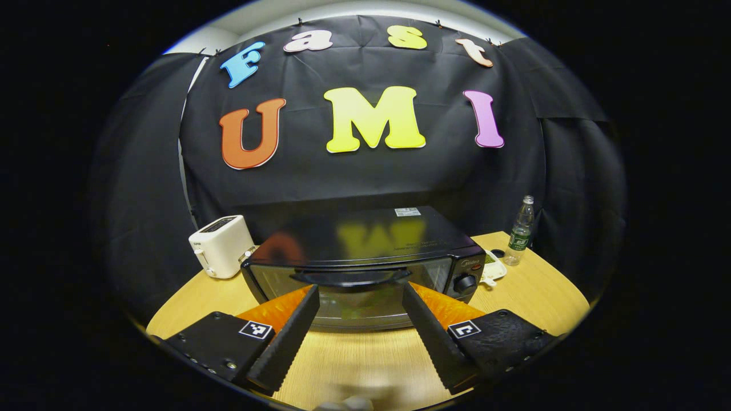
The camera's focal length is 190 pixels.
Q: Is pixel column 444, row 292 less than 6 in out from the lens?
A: No.
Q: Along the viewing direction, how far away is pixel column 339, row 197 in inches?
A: 24.8 in.
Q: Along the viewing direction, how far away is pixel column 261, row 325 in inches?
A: 2.6 in.
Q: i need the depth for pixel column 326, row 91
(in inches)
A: 21.1 in.
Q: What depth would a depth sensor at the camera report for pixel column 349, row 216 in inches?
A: 15.3 in.
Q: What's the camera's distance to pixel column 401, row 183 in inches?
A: 24.7 in.
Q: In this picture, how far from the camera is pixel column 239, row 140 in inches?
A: 21.9 in.
